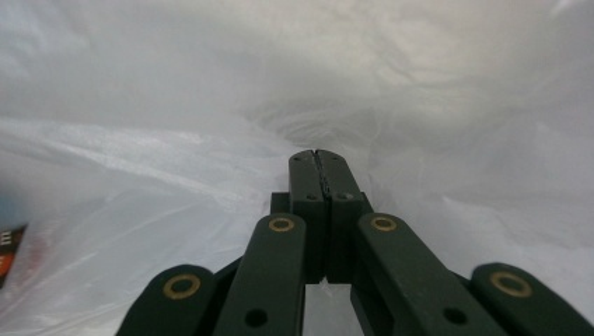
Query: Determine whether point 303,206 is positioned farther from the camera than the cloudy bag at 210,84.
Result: Nope.
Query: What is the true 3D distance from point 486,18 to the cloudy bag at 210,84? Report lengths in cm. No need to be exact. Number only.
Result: 13
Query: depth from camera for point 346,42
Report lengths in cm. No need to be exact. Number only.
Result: 14
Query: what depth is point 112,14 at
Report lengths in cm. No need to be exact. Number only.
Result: 16
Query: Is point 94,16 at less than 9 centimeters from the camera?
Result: Nope.
